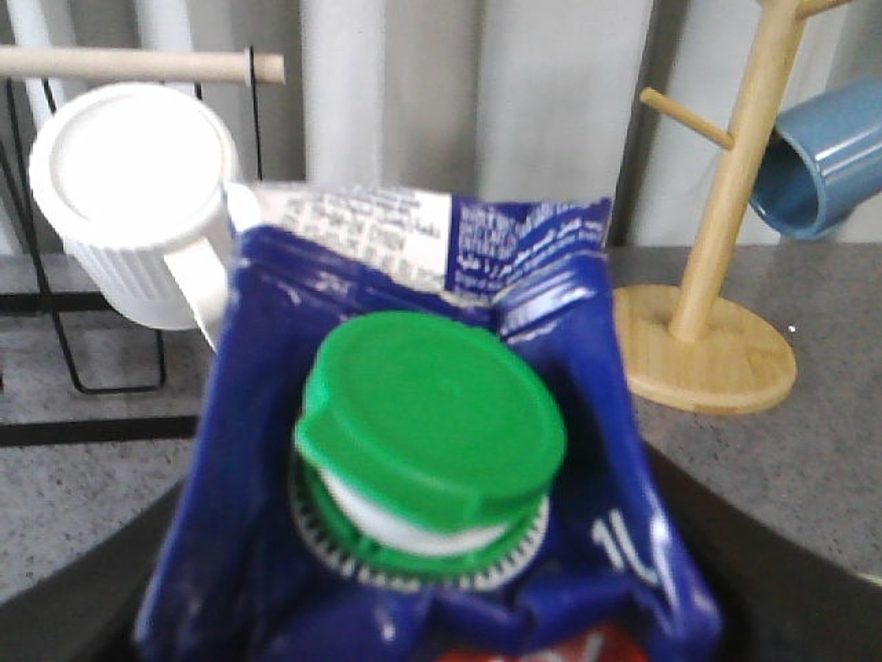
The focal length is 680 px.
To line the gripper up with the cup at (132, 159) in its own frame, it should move 11.7 cm left and 3.1 cm up.
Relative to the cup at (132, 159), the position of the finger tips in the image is lower.
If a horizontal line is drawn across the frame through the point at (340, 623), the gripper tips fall above it.
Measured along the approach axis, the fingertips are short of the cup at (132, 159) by 17.5 cm.
